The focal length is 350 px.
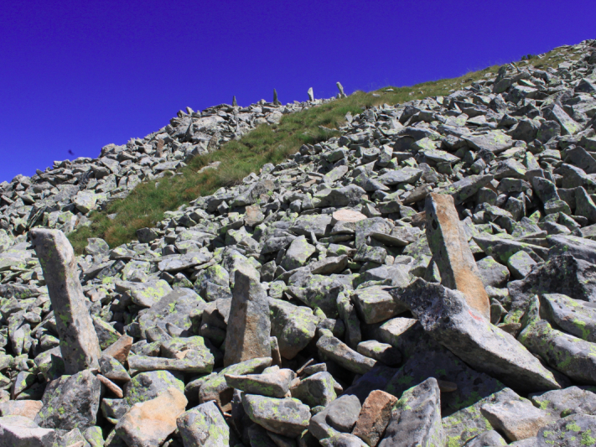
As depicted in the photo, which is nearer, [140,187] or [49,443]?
[49,443]

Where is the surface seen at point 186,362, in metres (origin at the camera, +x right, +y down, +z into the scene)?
(-1.28, 1.59, 4.02)

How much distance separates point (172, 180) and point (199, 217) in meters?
6.59

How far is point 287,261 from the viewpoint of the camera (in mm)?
6267

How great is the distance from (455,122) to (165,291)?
11121mm

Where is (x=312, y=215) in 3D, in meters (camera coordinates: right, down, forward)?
(0.31, -0.17, 7.90)

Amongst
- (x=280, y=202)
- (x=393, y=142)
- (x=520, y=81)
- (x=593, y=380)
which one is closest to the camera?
(x=593, y=380)

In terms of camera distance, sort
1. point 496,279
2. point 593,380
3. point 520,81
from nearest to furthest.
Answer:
point 593,380, point 496,279, point 520,81

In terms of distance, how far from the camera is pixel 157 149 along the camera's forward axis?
2237cm

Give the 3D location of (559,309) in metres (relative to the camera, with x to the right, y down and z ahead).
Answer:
(2.43, 0.80, 3.39)

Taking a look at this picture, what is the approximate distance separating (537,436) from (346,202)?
630 centimetres

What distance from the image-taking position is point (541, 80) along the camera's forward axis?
15.7 m

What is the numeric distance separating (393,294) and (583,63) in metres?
22.6

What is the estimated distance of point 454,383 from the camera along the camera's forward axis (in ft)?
9.83

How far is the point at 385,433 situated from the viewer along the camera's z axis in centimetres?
272

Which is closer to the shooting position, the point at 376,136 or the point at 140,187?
the point at 376,136

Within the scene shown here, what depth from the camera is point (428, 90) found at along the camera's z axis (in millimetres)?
22535

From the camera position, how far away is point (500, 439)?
7.89 feet

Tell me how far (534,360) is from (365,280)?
239 centimetres

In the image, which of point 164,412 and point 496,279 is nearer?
point 164,412

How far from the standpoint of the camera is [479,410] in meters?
2.76

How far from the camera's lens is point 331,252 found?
20.4 feet

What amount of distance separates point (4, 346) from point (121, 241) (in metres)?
6.07
